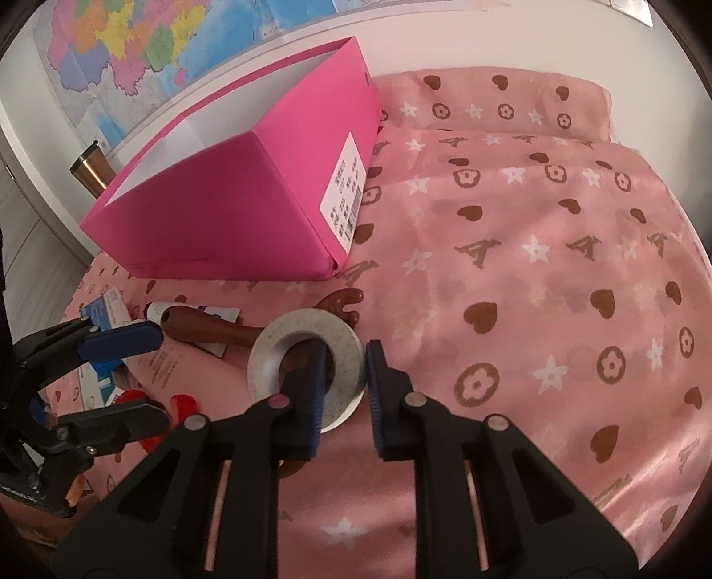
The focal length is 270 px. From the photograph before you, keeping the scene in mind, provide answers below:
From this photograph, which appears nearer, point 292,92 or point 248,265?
point 292,92

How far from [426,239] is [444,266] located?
0.080 ft

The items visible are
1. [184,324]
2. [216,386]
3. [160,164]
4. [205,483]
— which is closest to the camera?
[205,483]

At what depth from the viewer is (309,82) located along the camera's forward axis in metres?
0.121

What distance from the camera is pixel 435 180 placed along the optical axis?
7.55 inches

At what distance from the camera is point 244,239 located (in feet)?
0.491

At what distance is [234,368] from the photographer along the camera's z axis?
141 mm

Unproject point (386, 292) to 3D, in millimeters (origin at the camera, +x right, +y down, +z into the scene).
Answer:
(23, 7, 151)

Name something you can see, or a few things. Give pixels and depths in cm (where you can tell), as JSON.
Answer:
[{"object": "brown wooden back-scratcher", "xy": [214, 332], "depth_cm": 15.0}, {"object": "copper tumbler", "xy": [91, 172]}, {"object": "white tape roll", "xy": [347, 367], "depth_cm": 11.0}]

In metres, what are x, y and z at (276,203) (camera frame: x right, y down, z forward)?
(-0.032, -0.035, 0.120)

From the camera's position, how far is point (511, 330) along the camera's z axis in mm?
116

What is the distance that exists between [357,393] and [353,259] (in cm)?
9.2

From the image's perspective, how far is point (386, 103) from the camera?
270 millimetres

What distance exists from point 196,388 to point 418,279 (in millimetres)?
140

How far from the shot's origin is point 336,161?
0.514ft

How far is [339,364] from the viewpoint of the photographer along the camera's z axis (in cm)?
11.2

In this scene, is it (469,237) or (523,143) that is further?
(523,143)

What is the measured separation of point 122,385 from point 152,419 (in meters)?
0.163
